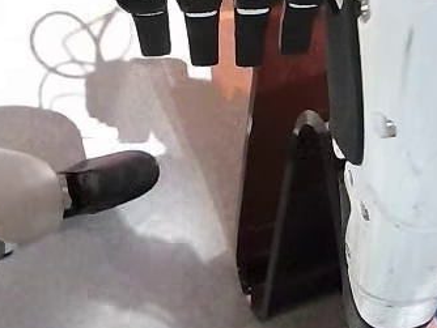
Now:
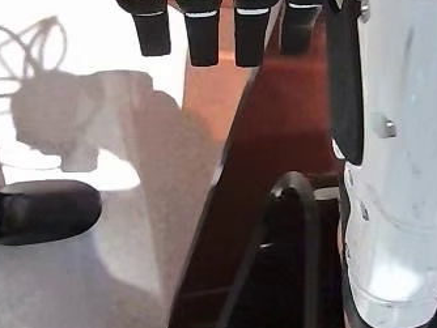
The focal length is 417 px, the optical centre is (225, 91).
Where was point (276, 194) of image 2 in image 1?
[296, 132]
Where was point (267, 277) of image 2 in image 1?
[306, 202]
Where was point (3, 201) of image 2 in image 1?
[77, 178]
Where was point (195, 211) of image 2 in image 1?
[241, 158]
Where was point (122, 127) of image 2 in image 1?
[161, 97]
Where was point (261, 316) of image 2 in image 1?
[309, 236]
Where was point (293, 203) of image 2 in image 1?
[312, 137]
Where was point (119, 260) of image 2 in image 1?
[183, 210]
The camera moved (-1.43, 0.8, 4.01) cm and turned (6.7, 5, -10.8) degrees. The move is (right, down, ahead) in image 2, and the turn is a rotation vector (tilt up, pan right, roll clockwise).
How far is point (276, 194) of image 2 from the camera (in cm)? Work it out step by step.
Same point in image 1: (296, 132)
Lens distortion: small
Without the rotation = (296, 132) rotated by (-6.7, -5, 10.8) degrees = (247, 190)
Shift in x = 247 - 276 = -29 px
Pixels from centre = 247 - 225 = 22 px
Depth = (focal length * move right - pixels from centre * move ahead) / shift = (417 * (-1.43) - 22 * 4.01) / (-29) = (-596.31 - 88.22) / (-29) = -684.53 / (-29) = 23.6 cm
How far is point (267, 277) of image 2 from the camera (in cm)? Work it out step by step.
Same point in image 1: (306, 202)
Lens distortion: small
Without the rotation = (306, 202) rotated by (-6.7, -5, 10.8) degrees = (244, 265)
Shift in x = 244 - 267 = -23 px
Pixels from centre = 244 - 225 = 19 px
Depth = (focal length * move right - pixels from centre * move ahead) / shift = (417 * (-1.43) - 19 * 4.01) / (-23) = (-596.31 - 76.19) / (-23) = -672.5 / (-23) = 29.2 cm
